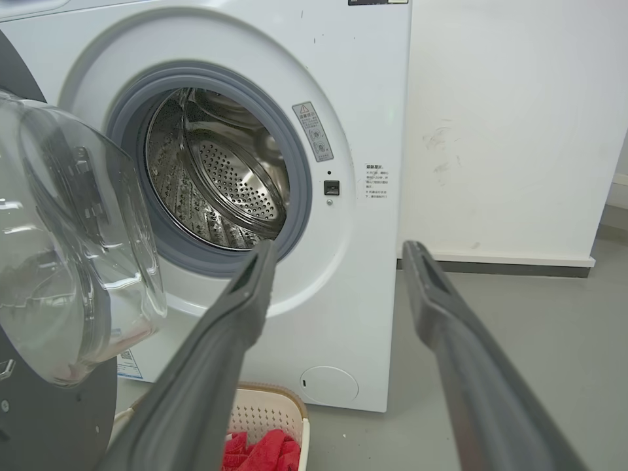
From where the picture was taken, pixel (119,91) is about 477 mm away.
From where the picture was taken, pixel (370,96) is about 390 mm away.
From where the picture was taken, pixel (364,218) is about 460 mm away.
From where the picture was taken, pixel (606,274) is about 1038 mm away.
From where the picture was taken, pixel (341,340) is about 567 mm away.
From where the picture was taken, pixel (534,320) is about 869 mm away.
Seen from the camera, pixel (613,133) lies at a depth of 846 mm.
The distance from pixel (370,96) to pixel (341,340) is 397 mm.
